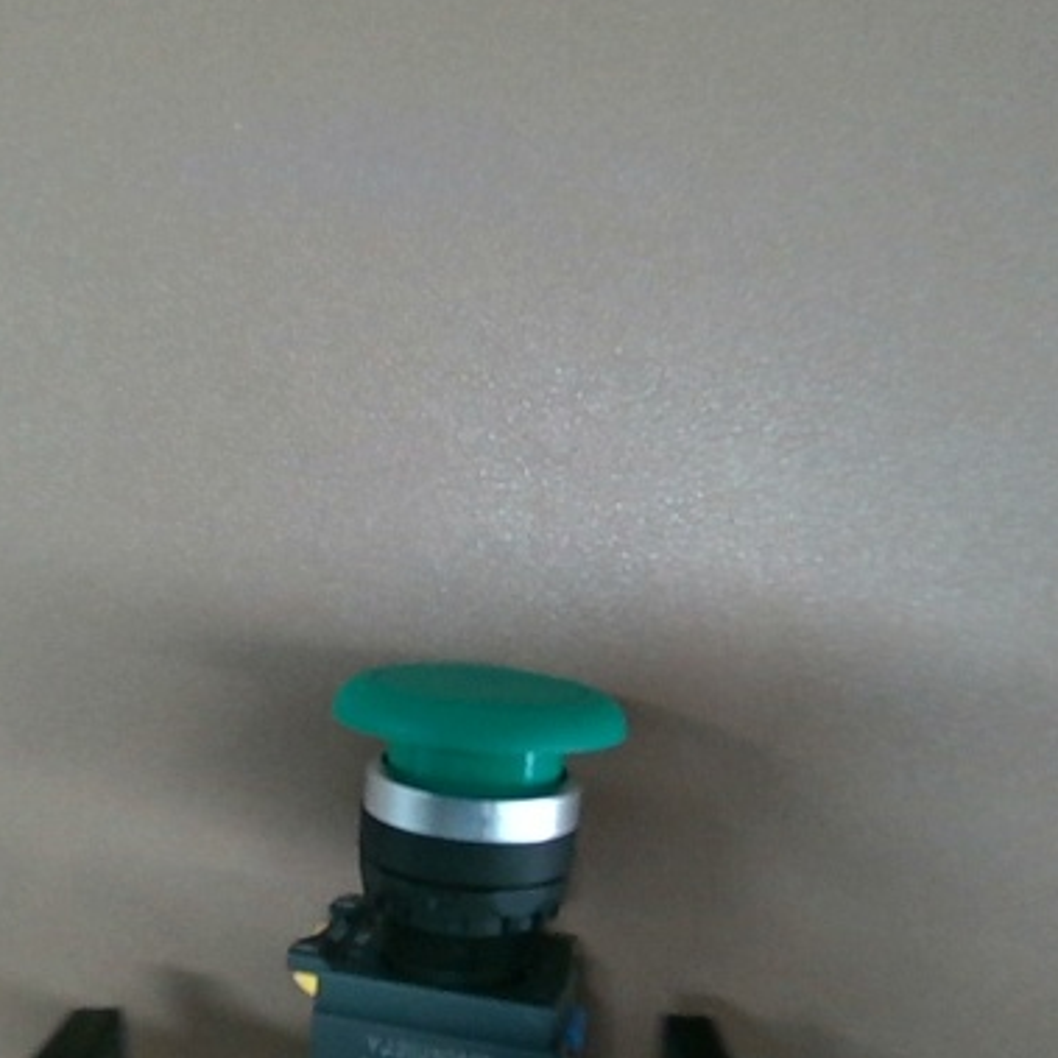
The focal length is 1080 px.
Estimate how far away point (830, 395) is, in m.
0.155
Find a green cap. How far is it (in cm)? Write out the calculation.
Pixel: (475, 729)
Edges: (364, 731), (623, 731)
Span in the image = 623 - 364 = 259 px
Real span ≈ 3.4 cm
Depth = focal length × real span / span in the image = 1080 × 3.4 / 259 = 14.2 cm
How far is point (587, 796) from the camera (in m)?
0.164
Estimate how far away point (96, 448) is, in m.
0.172
